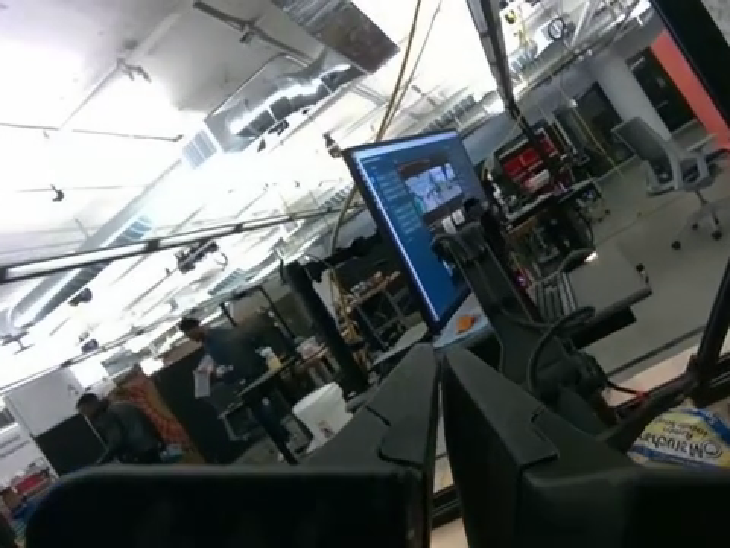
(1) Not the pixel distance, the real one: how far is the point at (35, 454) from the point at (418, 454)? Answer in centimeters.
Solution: 531
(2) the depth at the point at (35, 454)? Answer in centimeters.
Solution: 431
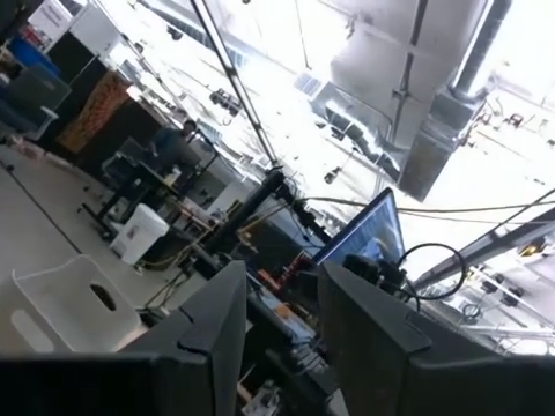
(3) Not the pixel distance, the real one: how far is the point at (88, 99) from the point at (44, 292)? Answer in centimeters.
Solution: 491
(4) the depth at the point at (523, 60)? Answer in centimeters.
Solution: 256
